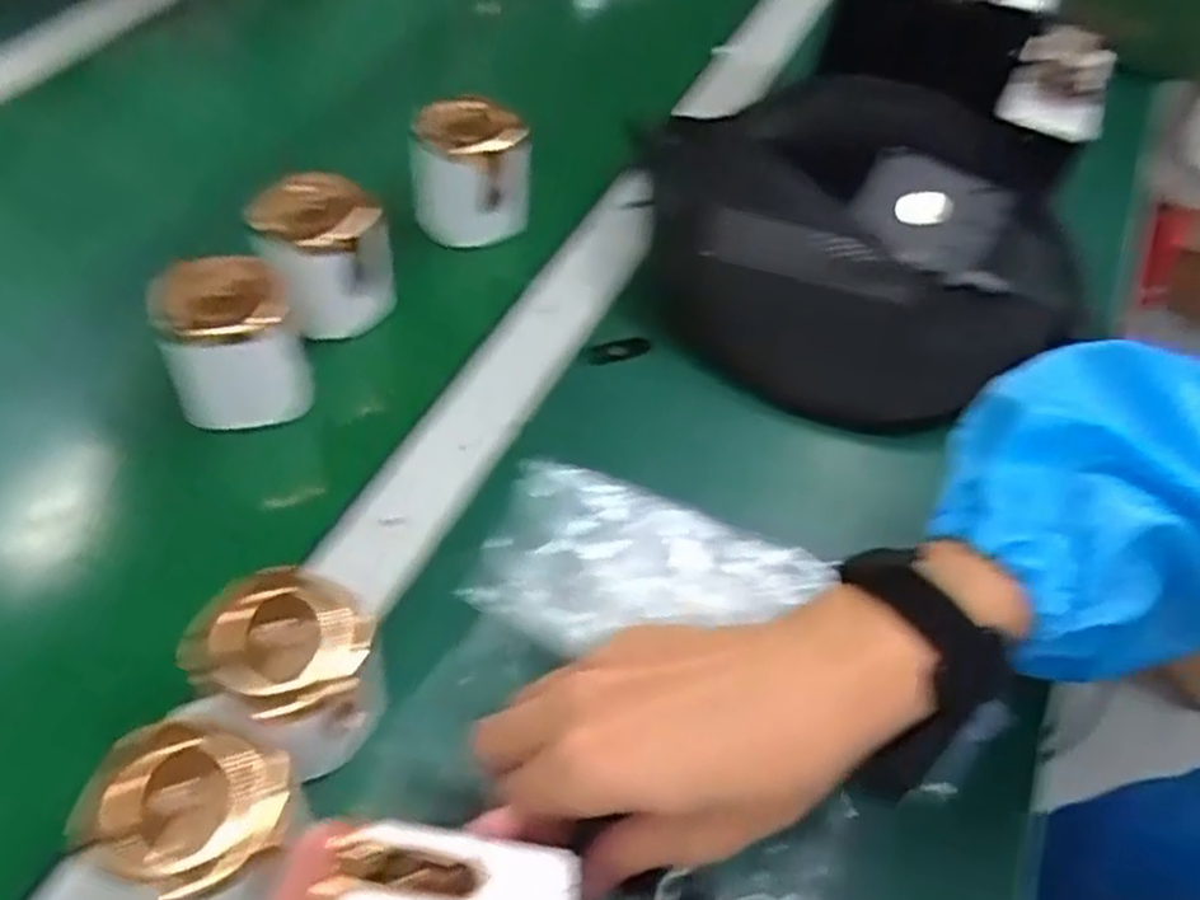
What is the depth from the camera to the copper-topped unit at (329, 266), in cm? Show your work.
Opposite edges: (319, 171), (319, 341)
True size across the view ≈ 9.6 cm
Apparent size = 341 − 171 = 170 px
Focal length ≈ 940 px
Distance = focal length × true size / apparent size = 940 × 9.6 / 170 = 53.1 cm
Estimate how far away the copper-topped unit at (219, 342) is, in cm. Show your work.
Opposite edges: (199, 257), (260, 427)
True size across the view ≈ 9.3 cm
Apparent size = √((260 − 199)² + (427 − 257)²) = 181 px
Distance = focal length × true size / apparent size = 940 × 9.3 / 181 = 48.3 cm
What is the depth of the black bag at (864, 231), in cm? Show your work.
Opposite edges: (652, 265), (1078, 265)
True size across the view ≈ 25.8 cm
Apparent size = 1078 − 652 = 426 px
Distance = focal length × true size / apparent size = 940 × 25.8 / 426 = 56.9 cm
